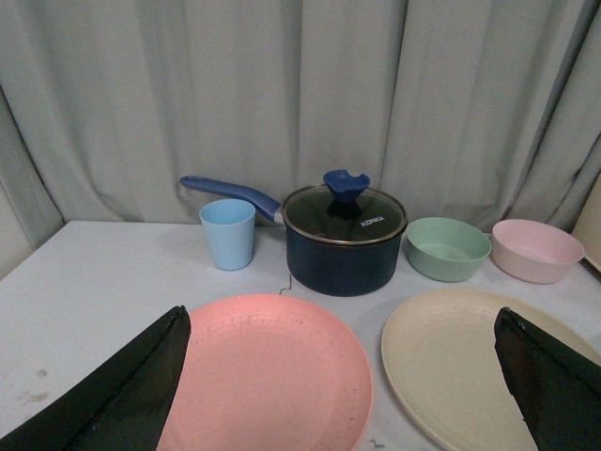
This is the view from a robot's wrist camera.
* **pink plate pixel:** (268, 375)
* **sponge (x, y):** Not in view
